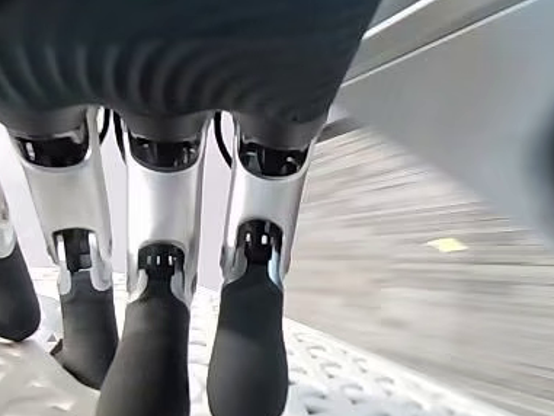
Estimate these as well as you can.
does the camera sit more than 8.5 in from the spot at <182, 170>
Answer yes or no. no
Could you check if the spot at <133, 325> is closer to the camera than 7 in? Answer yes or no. yes
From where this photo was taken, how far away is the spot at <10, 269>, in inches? 5.4
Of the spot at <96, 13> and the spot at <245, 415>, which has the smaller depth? spot at <96, 13>
